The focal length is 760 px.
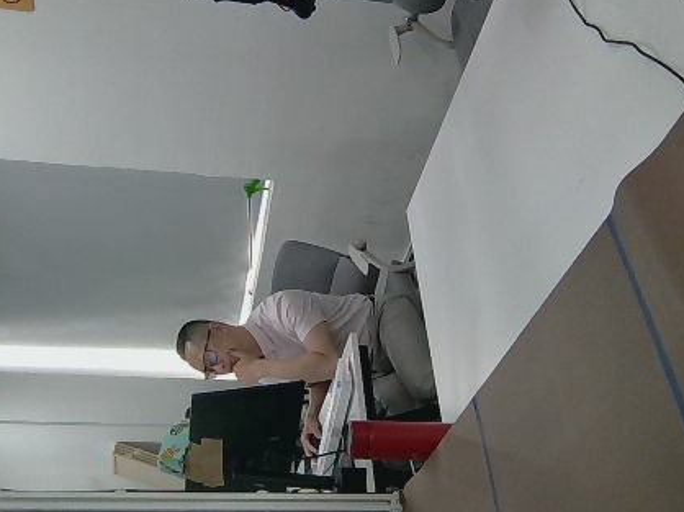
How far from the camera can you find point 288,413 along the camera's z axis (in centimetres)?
218.7

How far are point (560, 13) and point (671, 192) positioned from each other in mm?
532

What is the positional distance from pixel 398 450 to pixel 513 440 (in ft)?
1.169

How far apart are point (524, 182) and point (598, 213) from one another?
0.736 feet

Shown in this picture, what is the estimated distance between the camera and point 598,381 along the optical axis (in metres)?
0.772

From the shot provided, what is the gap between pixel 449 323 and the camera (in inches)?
58.18

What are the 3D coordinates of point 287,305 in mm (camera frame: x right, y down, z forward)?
(-187, 167, 2573)

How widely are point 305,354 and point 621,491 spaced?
1925 mm

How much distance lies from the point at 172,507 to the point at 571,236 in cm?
78.6

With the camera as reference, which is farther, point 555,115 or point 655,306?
point 555,115

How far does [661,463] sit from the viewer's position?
66.7cm

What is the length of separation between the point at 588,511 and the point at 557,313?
21.3 centimetres

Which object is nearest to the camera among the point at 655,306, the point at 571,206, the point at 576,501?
the point at 655,306

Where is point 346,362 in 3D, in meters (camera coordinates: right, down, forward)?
(0.012, 0.327, 2.326)

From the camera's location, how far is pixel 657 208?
0.692 m

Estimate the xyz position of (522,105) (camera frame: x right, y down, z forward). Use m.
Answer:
(0.290, -0.242, 1.218)

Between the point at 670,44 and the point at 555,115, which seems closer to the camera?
the point at 670,44

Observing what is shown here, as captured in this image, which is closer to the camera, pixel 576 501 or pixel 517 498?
pixel 576 501

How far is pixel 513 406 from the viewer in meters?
0.956

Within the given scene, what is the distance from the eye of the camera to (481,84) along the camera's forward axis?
1392mm

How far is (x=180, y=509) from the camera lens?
4.187 ft

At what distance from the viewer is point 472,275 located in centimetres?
138.2

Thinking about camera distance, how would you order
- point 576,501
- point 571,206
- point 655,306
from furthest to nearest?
point 571,206, point 576,501, point 655,306
